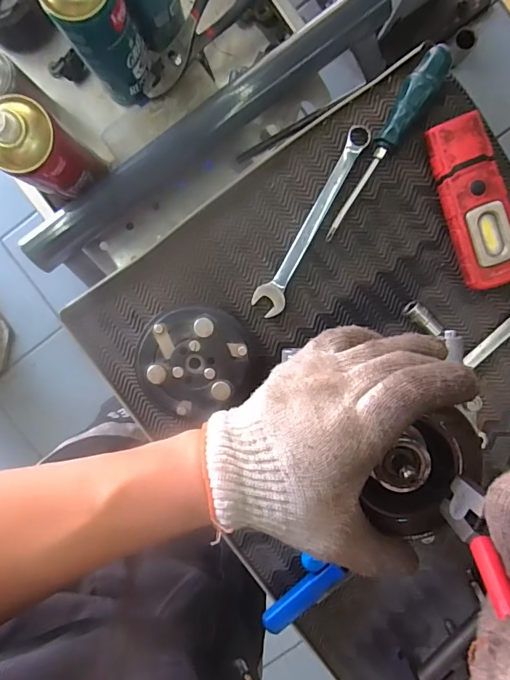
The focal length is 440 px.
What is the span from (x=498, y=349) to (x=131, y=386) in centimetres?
38.0

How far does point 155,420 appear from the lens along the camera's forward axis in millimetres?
457

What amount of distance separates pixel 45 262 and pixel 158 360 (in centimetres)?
17.0

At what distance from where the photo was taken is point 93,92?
0.514 metres

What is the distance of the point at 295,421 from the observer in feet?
0.809

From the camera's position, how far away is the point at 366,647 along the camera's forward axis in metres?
0.495

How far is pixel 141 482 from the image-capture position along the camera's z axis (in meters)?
0.252

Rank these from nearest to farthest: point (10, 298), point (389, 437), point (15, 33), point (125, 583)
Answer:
point (389, 437) → point (125, 583) → point (15, 33) → point (10, 298)

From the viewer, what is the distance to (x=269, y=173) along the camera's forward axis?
1.433 ft

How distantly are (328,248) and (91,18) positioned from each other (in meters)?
0.284

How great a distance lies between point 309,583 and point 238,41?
1.980 feet

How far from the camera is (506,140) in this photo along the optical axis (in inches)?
46.69

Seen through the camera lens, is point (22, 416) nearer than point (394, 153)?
No

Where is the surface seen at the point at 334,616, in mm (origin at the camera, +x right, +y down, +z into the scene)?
(86, 298, 475)

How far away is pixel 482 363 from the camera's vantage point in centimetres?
45.5

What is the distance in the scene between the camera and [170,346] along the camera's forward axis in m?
0.413

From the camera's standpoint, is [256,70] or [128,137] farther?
[128,137]

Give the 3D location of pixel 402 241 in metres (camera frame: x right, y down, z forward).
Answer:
(0.147, -0.099, 0.442)

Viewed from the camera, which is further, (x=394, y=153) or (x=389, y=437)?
(x=394, y=153)

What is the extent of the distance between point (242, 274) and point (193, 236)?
6.2 centimetres

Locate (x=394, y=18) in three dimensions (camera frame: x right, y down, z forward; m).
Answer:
(0.340, -0.785, 1.077)

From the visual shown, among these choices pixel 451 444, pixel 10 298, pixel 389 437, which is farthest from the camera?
pixel 10 298

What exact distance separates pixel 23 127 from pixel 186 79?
20.0cm
